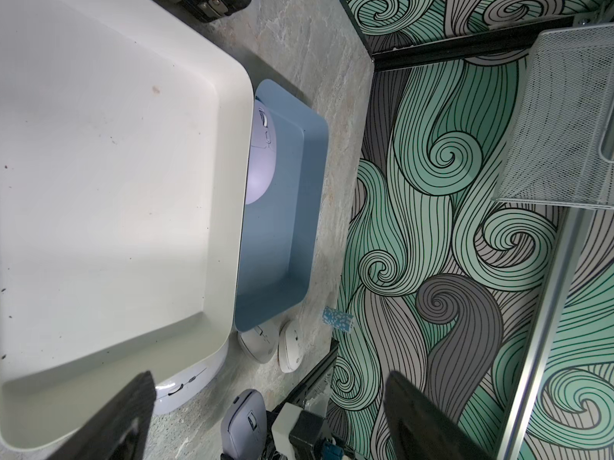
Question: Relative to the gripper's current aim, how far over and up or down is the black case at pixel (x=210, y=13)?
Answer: Left by 0.049 m, up by 0.144 m.

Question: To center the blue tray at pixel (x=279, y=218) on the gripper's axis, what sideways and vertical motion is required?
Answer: Right by 0.017 m, down by 0.075 m.

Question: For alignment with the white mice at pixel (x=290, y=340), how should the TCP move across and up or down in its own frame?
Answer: Right by 0.038 m, down by 0.283 m.

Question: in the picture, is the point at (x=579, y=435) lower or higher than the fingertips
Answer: Lower.

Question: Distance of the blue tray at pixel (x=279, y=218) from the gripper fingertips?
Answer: Roughly 0.318 m.

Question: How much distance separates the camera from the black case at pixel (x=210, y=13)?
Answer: Roughly 0.215 m.

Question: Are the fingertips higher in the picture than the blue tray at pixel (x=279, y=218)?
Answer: No.

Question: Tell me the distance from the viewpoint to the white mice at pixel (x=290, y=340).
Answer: Roughly 0.466 m.

